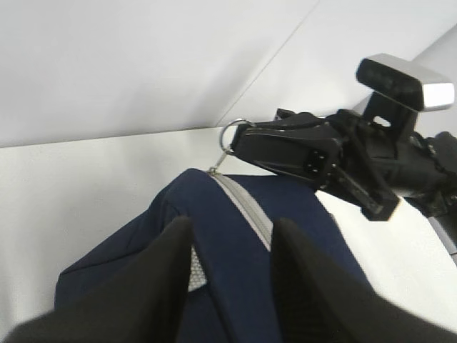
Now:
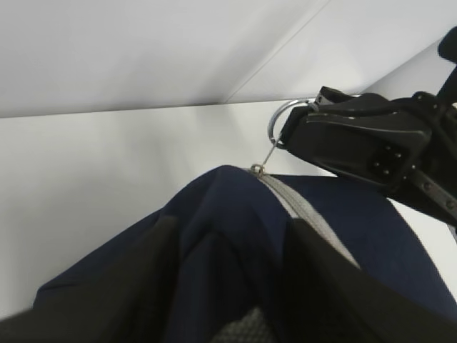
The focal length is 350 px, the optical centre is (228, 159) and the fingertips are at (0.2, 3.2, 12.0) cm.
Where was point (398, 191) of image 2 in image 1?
[329, 185]
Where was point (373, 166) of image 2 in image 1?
[307, 166]
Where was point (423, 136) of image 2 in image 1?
[336, 142]
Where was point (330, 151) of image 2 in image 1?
[270, 153]
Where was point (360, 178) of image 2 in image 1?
[294, 175]
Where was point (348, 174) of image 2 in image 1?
[284, 173]
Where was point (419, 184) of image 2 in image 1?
[338, 178]
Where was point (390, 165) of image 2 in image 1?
[318, 165]
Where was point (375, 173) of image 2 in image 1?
[307, 171]
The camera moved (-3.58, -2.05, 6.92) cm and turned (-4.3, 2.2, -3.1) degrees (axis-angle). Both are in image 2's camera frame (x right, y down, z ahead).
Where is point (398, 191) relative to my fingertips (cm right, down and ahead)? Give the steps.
Same point in image 1: (329, 185)
Lens distortion: small
With the camera's turn undone = (329, 185) rotated by (4.3, -2.2, 3.1) degrees = (313, 164)
Disparity in x = 313 - 398 = -85 px
Pixels from centre = 313 - 228 = 85 px
Depth = (focal length * move right - pixels from centre * move ahead) / disparity = (350 * (-3.58) - 85 * 6.92) / (-85) = (-1253 - 588.2) / (-85) = -1841.2 / (-85) = 21.7 cm
Right of the camera = (x - centre x) * depth / focal length = (398 - 228) * 21.7 / 350 = 10.5 cm
Down from the camera = (y - centre y) * depth / focal length = (191 - 159) * 21.7 / 350 = 2.0 cm
Offset = (right, down, depth) - fingertips = (10.5, 2.0, 21.7) - (0.2, 3.2, 12.0) = (10.3, -1.2, 9.7) cm
Between the fingers? no
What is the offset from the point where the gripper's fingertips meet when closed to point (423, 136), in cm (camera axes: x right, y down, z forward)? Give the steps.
Same point in image 1: (336, 142)
Lens distortion: small
With the camera's turn undone = (336, 142) rotated by (4.3, -2.2, 3.1) degrees = (323, 121)
Disparity in x = 323 - 423 = -100 px
Pixels from centre = 323 - 228 = 95 px
Depth = (focal length * move right - pixels from centre * move ahead) / disparity = (350 * (-3.58) - 95 * 6.92) / (-100) = (-1253 - 657.4) / (-100) = -1910.4 / (-100) = 19.1 cm
Right of the camera = (x - centre x) * depth / focal length = (423 - 228) * 19.1 / 350 = 10.6 cm
Down from the camera = (y - centre y) * depth / focal length = (136 - 159) * 19.1 / 350 = -1.3 cm
Offset = (right, down, depth) - fingertips = (10.6, -1.3, 19.1) - (0.2, 3.2, 12.0) = (10.4, -4.5, 7.1) cm
Between the fingers? no
